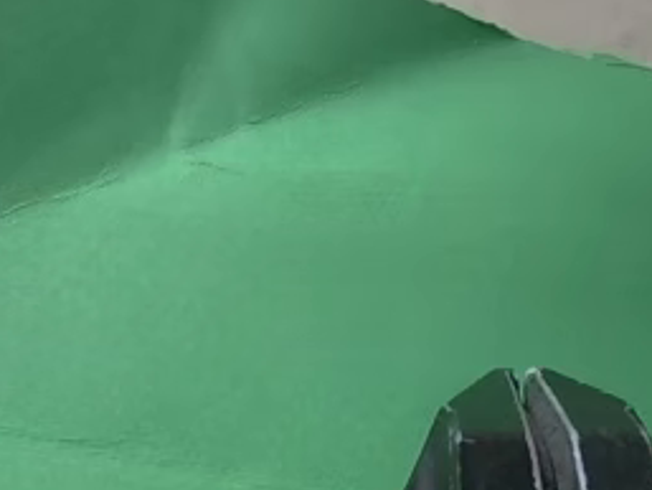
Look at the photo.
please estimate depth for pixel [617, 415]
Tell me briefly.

Pixel [617, 415] appears at a camera distance of 7.8 centimeters.

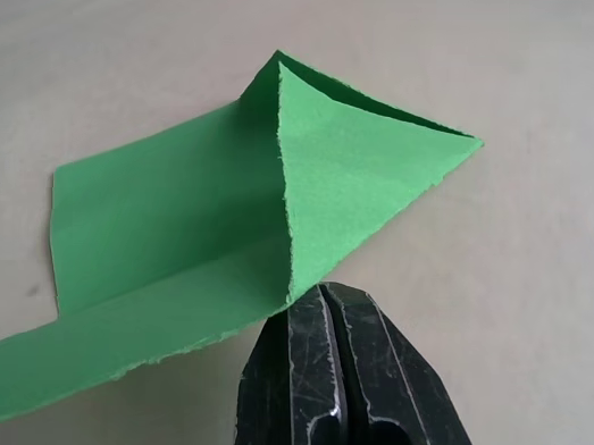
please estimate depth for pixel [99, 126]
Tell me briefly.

Pixel [99, 126] appears at a camera distance of 18.4 centimeters.

